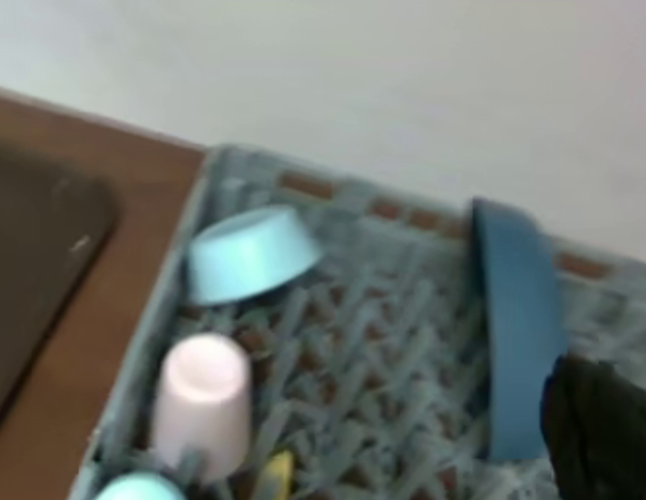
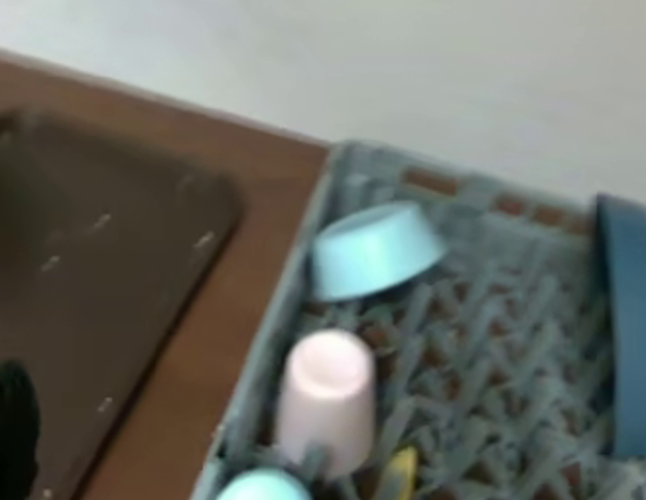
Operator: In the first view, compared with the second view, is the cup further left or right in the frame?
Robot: left
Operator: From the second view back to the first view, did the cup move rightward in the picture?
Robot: no
